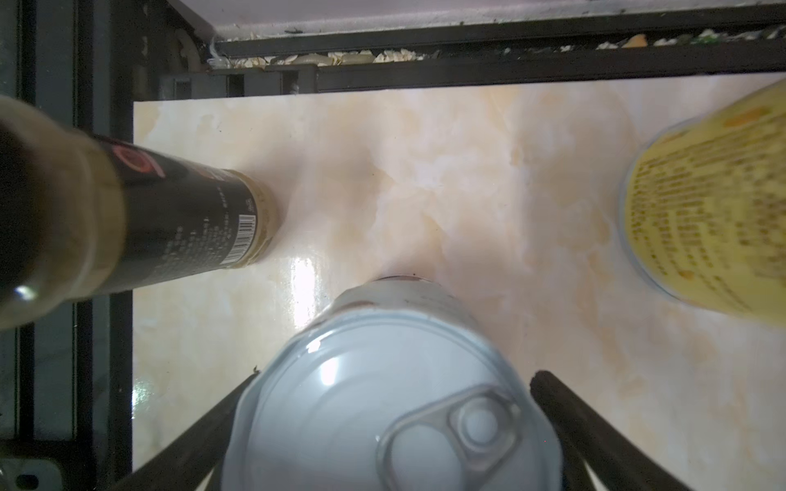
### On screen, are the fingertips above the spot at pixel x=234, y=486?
yep

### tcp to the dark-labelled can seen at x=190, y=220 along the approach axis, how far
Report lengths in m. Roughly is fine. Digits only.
0.01

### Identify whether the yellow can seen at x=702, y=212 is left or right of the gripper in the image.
right

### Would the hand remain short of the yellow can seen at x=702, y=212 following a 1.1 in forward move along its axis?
nope

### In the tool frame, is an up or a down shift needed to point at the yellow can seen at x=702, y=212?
up

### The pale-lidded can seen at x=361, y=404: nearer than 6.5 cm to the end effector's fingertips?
yep

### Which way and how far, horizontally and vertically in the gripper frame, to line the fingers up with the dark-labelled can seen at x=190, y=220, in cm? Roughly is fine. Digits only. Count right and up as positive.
-6, 6

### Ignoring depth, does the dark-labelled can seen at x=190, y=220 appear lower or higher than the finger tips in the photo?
higher

